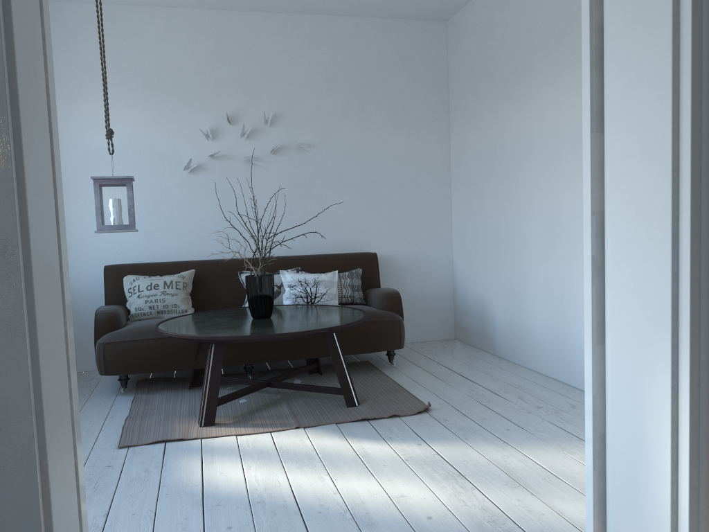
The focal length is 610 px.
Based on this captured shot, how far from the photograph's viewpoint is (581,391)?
12.3 ft

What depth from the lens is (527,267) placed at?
4.30 m

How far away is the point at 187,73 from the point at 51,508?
14.3ft

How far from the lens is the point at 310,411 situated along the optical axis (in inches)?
139

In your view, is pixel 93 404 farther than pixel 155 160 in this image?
No

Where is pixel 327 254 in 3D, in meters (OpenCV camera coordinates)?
(-0.22, -0.19, 5.04)

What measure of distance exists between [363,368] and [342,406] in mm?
961

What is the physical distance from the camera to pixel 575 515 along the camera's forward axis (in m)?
2.17

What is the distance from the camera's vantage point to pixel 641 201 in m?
1.44

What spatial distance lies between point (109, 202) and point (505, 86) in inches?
111

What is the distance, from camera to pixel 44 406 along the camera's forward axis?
106 cm

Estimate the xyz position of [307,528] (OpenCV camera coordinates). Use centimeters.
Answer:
(-17, 88, 216)

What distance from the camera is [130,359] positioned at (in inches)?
156

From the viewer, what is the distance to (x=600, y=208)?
5.28ft

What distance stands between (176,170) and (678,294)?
421cm

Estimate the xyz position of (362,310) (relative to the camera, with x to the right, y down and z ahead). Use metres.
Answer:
(0.05, 0.22, 3.99)

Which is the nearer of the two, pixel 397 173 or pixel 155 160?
pixel 155 160

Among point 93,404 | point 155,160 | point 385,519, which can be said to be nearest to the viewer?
point 385,519

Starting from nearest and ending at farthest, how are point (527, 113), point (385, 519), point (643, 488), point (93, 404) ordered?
1. point (643, 488)
2. point (385, 519)
3. point (93, 404)
4. point (527, 113)

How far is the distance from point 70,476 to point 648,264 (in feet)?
4.38

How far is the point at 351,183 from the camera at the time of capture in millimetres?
5248

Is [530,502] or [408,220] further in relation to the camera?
[408,220]

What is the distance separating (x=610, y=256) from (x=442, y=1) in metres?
3.97
